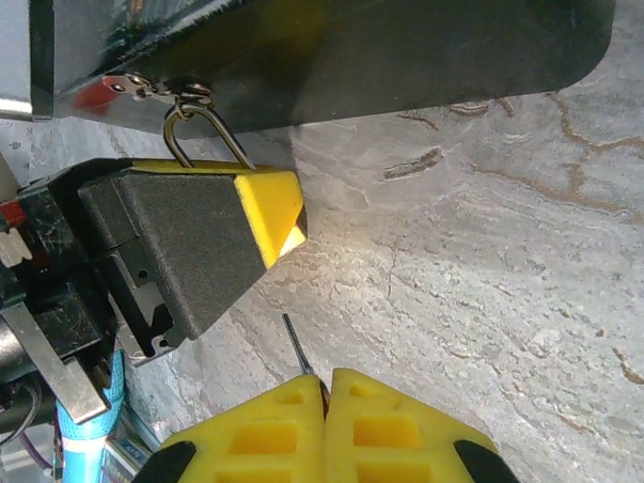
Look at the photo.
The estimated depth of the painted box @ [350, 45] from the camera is 0.099 metres.
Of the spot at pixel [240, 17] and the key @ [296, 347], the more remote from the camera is the key @ [296, 347].
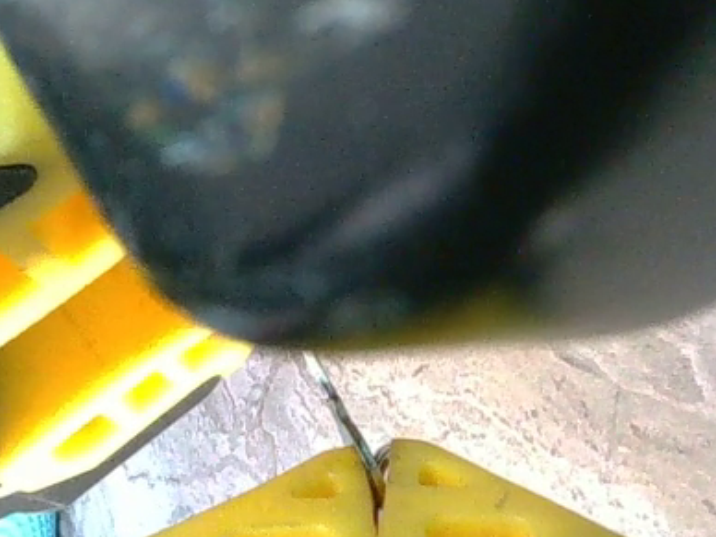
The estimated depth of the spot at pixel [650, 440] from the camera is 0.099 metres.
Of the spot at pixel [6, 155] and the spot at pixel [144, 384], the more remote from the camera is the spot at pixel [144, 384].
